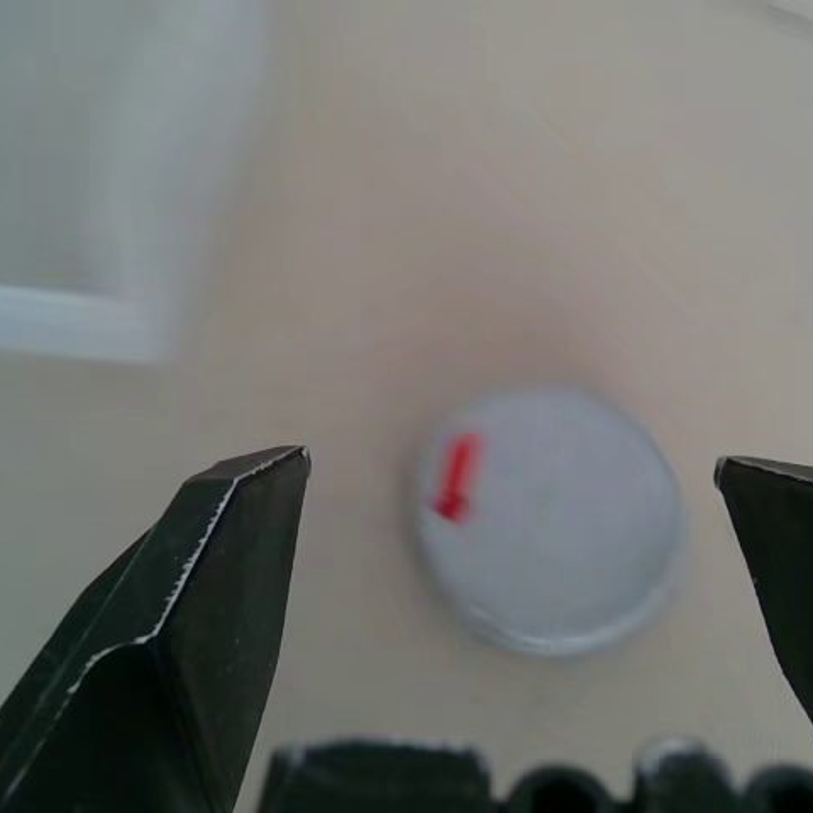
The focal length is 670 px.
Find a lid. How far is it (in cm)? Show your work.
Pixel: (553, 517)
Opposite edges: (549, 385), (549, 654)
Size in the image = 654 - 385 = 269 px
Real size ≈ 5.8 cm
Distance = focal length · real size / size in the image = 670 · 5.8 / 269 = 14.4 cm
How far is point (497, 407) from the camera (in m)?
0.150
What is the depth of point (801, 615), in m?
0.082
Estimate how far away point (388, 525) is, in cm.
13.3
